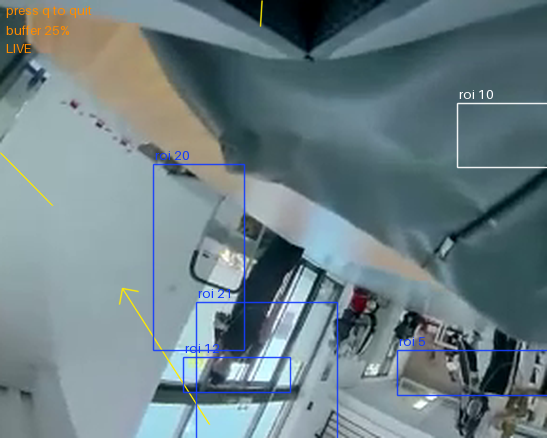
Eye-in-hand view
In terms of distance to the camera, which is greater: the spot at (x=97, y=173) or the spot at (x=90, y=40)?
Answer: spot at (x=97, y=173)
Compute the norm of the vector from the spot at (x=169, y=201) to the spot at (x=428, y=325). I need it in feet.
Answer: 22.1
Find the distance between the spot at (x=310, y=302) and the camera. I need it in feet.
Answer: 16.7
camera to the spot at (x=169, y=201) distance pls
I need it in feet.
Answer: 9.6
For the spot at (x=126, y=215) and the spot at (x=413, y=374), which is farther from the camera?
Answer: spot at (x=413, y=374)
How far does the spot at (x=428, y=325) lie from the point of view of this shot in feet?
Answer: 21.1
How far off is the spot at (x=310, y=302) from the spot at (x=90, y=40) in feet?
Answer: 16.9
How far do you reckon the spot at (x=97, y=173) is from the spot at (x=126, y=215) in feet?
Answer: 1.6
